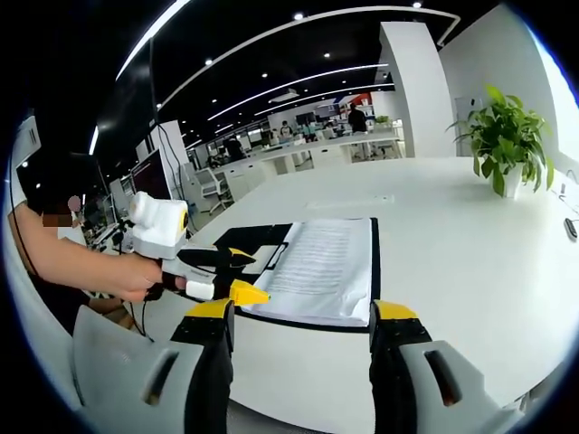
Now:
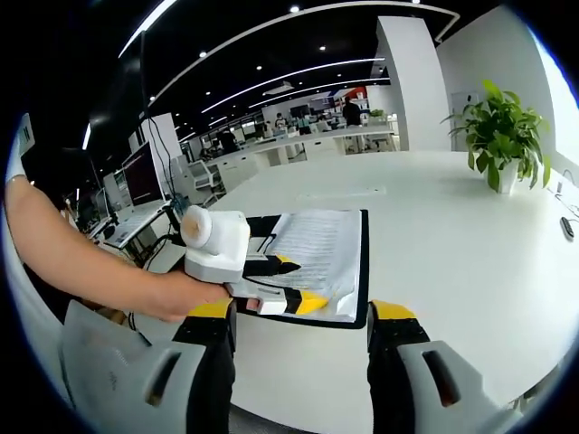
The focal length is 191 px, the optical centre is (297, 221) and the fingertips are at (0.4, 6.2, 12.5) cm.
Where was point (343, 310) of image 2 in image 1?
[356, 315]
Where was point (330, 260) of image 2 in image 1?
[343, 267]
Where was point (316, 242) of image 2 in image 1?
[328, 250]
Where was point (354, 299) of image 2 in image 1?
[366, 304]
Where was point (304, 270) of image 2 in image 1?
[317, 277]
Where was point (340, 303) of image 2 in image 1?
[353, 308]
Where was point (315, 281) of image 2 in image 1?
[328, 287]
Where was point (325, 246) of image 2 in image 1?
[337, 253]
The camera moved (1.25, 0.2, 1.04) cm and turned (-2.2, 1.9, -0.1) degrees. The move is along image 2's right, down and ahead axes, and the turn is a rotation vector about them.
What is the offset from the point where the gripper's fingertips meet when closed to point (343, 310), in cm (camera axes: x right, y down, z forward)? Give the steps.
Match in image 1: (356, 315)
Lens distortion: too large to triangulate
Estimated depth ≈ 23.0 cm
Right of the camera ≈ 6.1 cm
Down from the camera ≈ 11.9 cm
From the fingertips = (right, down, depth) - fingertips = (6.1, 11.9, 23.0) - (0.4, 6.2, 12.5) = (5.7, 5.7, 10.5) cm
Between the fingers? no
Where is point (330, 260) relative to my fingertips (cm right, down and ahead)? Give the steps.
Match in image 1: (343, 267)
Lens distortion: small
With the camera's turn undone = (343, 267) rotated by (2.2, -1.9, 0.1) degrees = (336, 259)
Shift in x = 336 - 330 = 6 px, too small to triangulate
Estimated depth ≈ 32.6 cm
Right of the camera ≈ 5.8 cm
Down from the camera ≈ 6.9 cm
From the fingertips = (right, down, depth) - fingertips = (5.8, 6.9, 32.6) - (0.4, 6.2, 12.5) = (5.4, 0.7, 20.1) cm
Between the fingers? no
